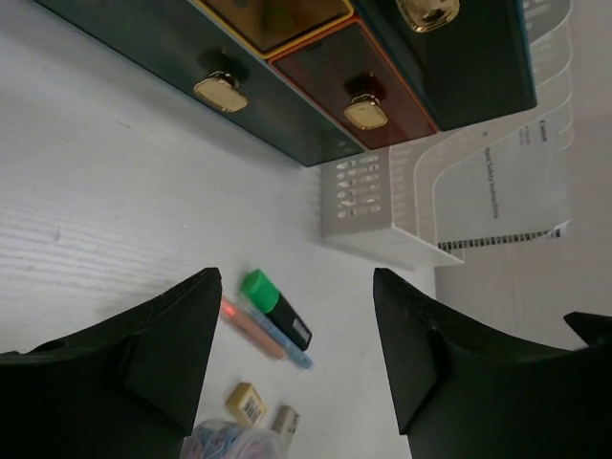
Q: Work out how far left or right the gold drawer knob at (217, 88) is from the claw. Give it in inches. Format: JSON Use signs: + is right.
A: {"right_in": -2}
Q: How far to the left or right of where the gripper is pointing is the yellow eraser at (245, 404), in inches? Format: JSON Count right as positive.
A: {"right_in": -2}
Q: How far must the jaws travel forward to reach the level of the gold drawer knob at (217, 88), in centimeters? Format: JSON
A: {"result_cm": 17}
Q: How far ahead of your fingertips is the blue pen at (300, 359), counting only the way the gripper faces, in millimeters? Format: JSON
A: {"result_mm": 56}
